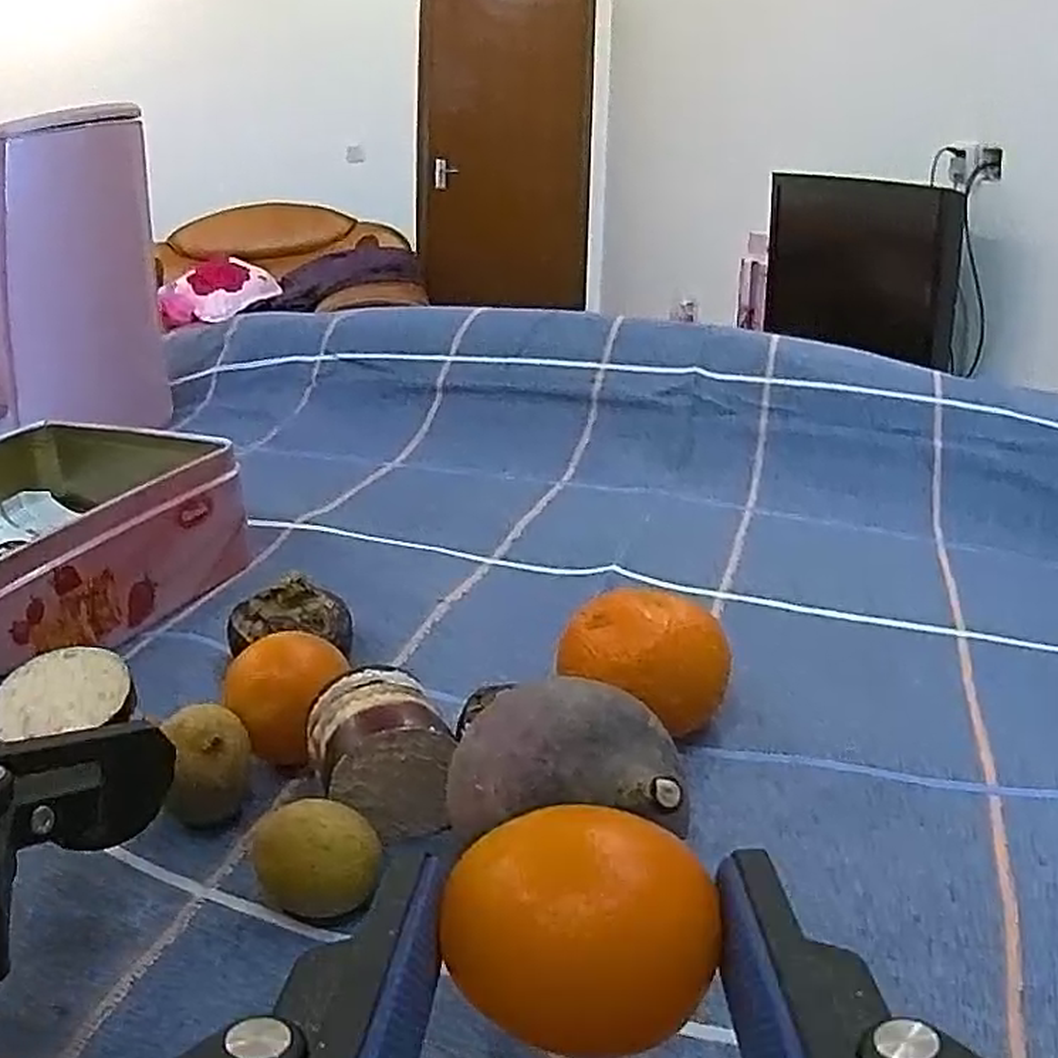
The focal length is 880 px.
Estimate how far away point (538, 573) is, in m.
0.319
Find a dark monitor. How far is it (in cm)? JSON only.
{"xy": [858, 256], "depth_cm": 166.2}
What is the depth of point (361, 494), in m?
0.385
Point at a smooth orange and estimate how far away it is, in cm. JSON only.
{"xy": [281, 672], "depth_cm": 20.9}
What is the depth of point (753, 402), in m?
0.421
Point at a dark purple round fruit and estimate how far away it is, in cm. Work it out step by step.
Position in the image: (565, 736)
Edge pixels: (452, 763), (677, 752)
Apparent size = √((677 − 452)² + (763 − 752)²) = 225 px
Physical size ≈ 4.3 cm
Distance = focal length × physical size ÷ apparent size = 880 × 4.3 ÷ 225 = 16.8 cm
